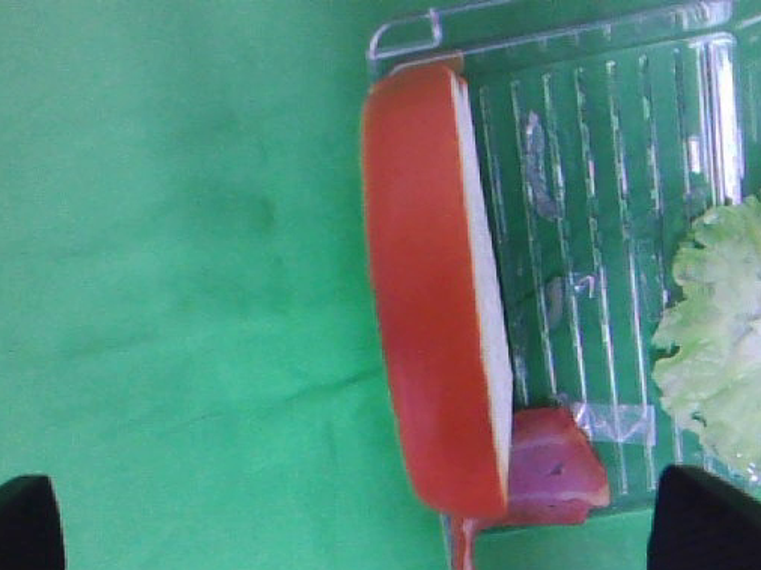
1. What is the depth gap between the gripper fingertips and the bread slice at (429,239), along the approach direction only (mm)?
38 millimetres
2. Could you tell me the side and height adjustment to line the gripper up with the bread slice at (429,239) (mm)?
right: 15 millimetres, then up: 38 millimetres
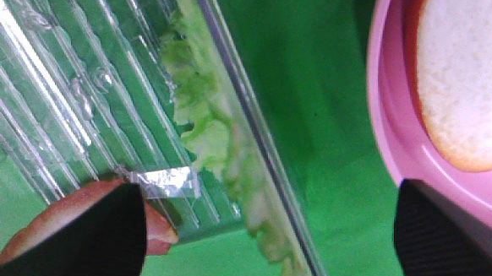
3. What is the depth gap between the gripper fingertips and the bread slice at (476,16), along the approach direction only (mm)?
31 millimetres
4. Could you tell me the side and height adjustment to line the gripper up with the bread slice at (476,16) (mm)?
right: 66 millimetres, then up: 51 millimetres
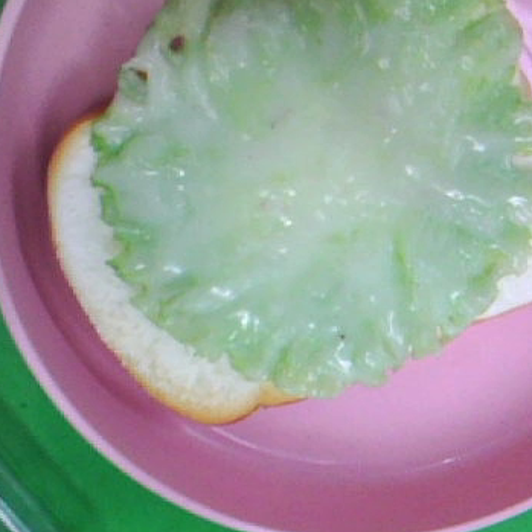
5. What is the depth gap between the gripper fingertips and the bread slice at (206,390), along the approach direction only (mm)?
91 millimetres
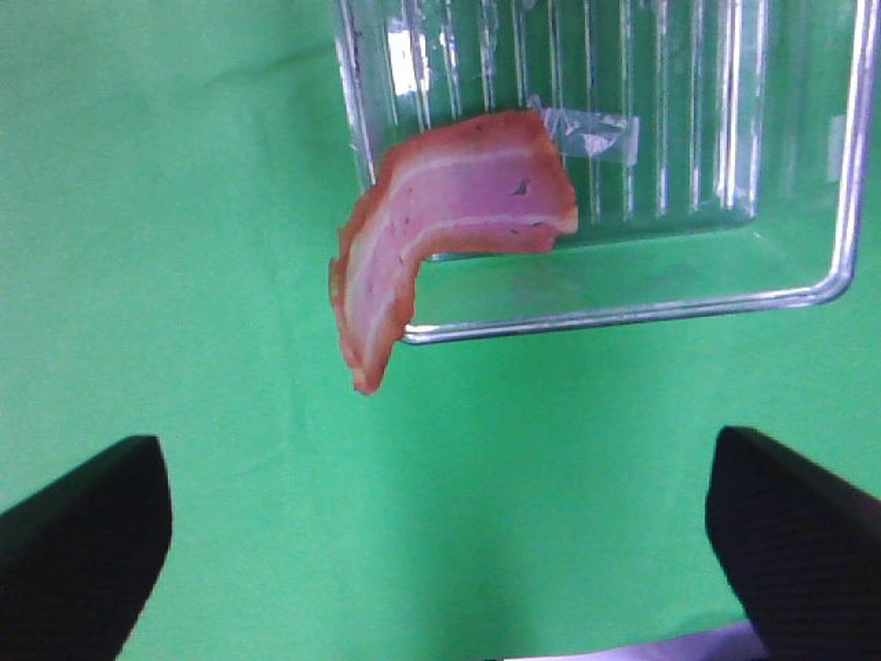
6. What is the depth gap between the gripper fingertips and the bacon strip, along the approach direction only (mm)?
125 millimetres
